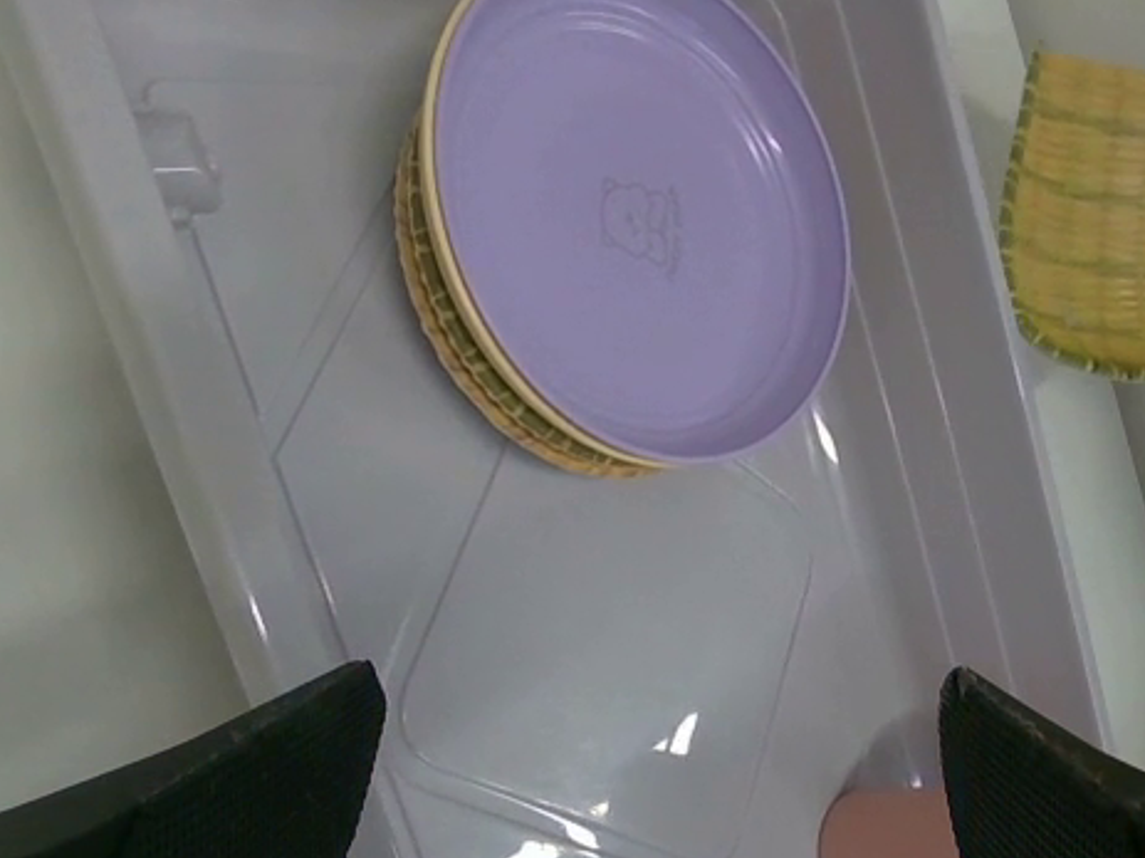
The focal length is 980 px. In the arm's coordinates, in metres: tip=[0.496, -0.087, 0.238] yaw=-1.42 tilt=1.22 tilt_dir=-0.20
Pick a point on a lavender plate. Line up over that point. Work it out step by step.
Lavender plate: at (639, 191)
Spot straight below the gripper: (210, 721)
Error right in the picture ≈ 0.126 m
Error up in the picture ≈ 0.216 m
Picture right, in the arm's axes = (cos(yaw), sin(yaw)) = (cos(-1.42), sin(-1.42)) = (0.150, -0.989)
Picture up, in the arm's axes = (-sin(yaw), cos(yaw)) = (0.989, 0.150)
Move = error right · picture right + error up · picture up = 0.126 · (0.150, -0.989) + 0.216 · (0.989, 0.150) = (0.233, -0.092) m
Target = tip + move = (0.496, -0.087) + (0.233, -0.092) = (0.729, -0.179) m
Length of the move = √(0.233² + (-0.092)²) = 0.251 m
Lined up before the move (within 0.02 m)? 0.251 ≥ 0.02, so no
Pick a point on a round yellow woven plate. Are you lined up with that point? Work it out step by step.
Round yellow woven plate: at (476, 322)
Spot straight below the gripper: (210, 721)
Error right in the picture ≈ 0.054 m
Error up in the picture ≈ 0.132 m
Picture right, in the arm's axes = (cos(yaw), sin(yaw)) = (cos(-1.42), sin(-1.42)) = (0.150, -0.989)
Picture up, in the arm's axes = (-sin(yaw), cos(yaw)) = (0.989, 0.150)
Move = error right · picture right + error up · picture up = 0.054 · (0.150, -0.989) + 0.132 · (0.989, 0.150) = (0.139, -0.034) m
Target = tip + move = (0.496, -0.087) + (0.139, -0.034) = (0.635, -0.121) m
Length of the move = √(0.139² + (-0.034)²) = 0.143 m
Lined up (within 0.02 m)? 0.143 ≥ 0.02, so no
